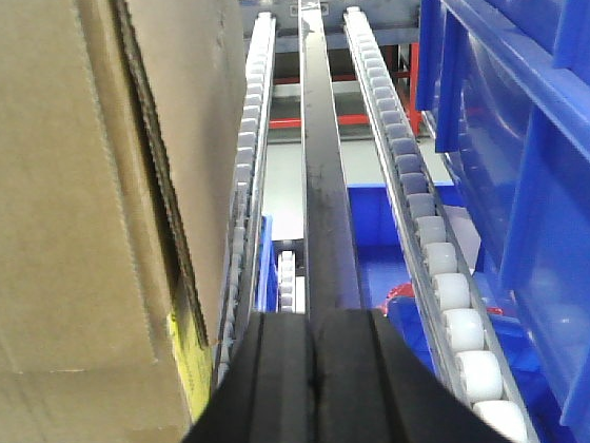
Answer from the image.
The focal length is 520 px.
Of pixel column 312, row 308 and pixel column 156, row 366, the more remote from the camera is pixel column 312, row 308.
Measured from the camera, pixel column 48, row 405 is 9.4 inches away.
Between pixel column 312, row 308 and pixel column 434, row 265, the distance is 4.5 inches.
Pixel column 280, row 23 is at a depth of 35.7 inches.
